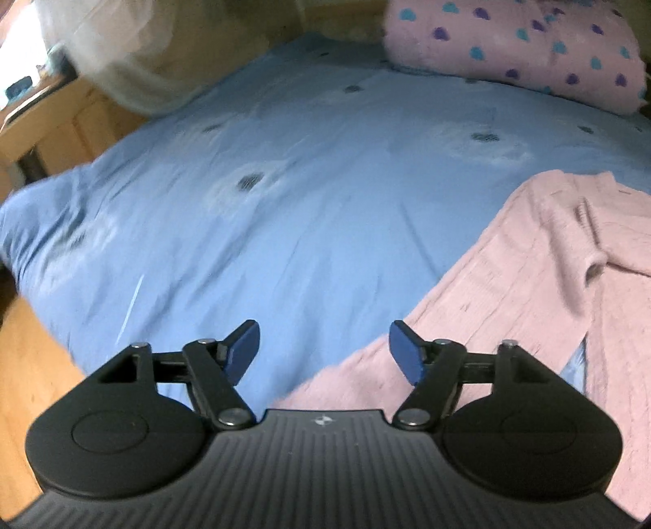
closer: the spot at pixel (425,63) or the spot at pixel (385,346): the spot at pixel (385,346)
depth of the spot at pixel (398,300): 251 mm
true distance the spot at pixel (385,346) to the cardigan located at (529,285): 143 mm
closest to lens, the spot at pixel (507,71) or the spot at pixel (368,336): the spot at pixel (368,336)
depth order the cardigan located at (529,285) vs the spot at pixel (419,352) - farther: the cardigan located at (529,285)
